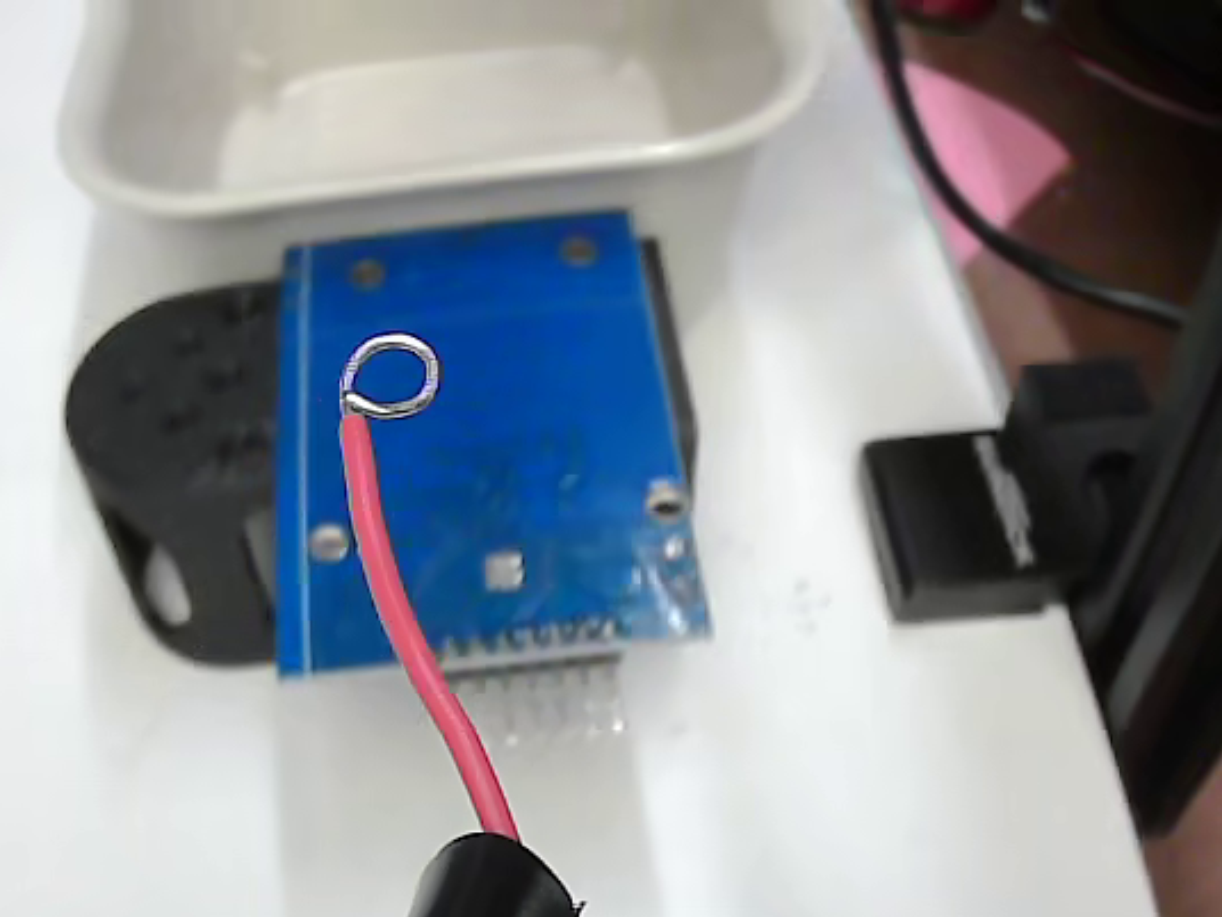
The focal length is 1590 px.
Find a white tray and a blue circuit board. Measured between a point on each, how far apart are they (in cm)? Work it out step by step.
White tray: pixel (208, 108), depth: about 49.6 cm
Blue circuit board: pixel (536, 489), depth: about 33.3 cm
Difference in the image plane: about 19.0 cm
Depth difference = 49.6 - 33.3 = 16.3 cm
Straight-line distance = sqrt(difference in the image plane^2 + depth difference^2) = sqrt(19.0^2 + 16.3^2) = 25.0 cm
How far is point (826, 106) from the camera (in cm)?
53.3
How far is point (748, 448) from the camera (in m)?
0.441
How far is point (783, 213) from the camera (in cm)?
49.8
